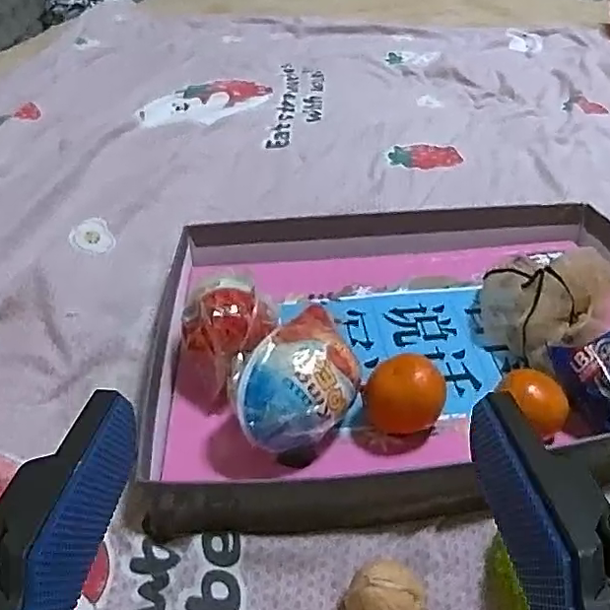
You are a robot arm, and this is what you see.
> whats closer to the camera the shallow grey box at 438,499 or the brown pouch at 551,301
Pretty sure it's the shallow grey box.
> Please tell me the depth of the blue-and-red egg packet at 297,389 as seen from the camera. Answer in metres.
Its depth is about 0.252 m.
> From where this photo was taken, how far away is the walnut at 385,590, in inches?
Maybe 7.6 in.
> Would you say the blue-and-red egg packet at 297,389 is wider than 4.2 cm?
Yes
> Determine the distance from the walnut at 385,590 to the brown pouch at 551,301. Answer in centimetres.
Roughly 18.1 cm in a straight line.
